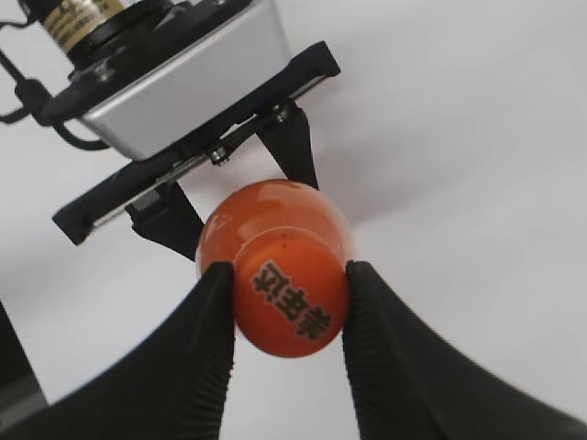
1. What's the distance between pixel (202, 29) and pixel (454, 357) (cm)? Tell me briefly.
Roughly 11.5 cm.
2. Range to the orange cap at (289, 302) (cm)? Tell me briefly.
10.5 cm, roughly.
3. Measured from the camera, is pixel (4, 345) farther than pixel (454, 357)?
yes
